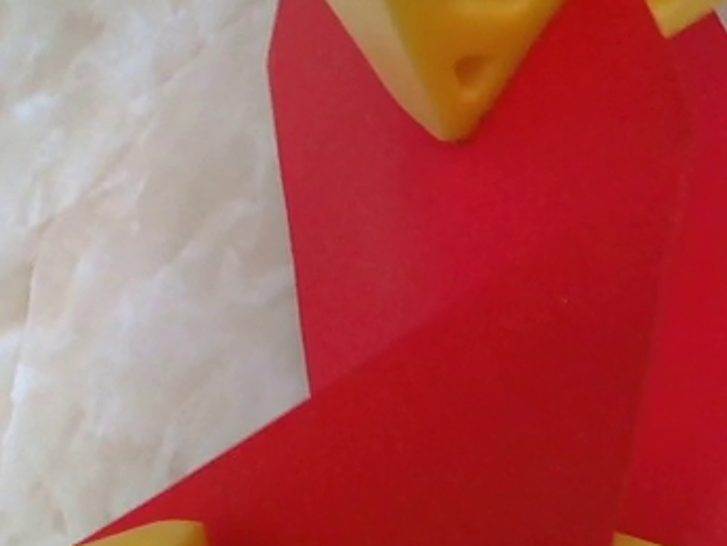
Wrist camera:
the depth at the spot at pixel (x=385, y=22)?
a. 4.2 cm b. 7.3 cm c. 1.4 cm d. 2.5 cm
b.
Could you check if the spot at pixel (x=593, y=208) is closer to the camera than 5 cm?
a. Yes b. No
b.
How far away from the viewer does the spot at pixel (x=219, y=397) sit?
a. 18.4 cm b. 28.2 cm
a.
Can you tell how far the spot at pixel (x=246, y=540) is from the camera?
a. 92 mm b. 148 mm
a.
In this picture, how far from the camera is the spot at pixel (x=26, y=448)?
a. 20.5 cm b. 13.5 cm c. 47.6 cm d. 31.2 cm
a.
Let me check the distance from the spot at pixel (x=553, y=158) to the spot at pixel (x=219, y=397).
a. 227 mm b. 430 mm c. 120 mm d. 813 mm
c.
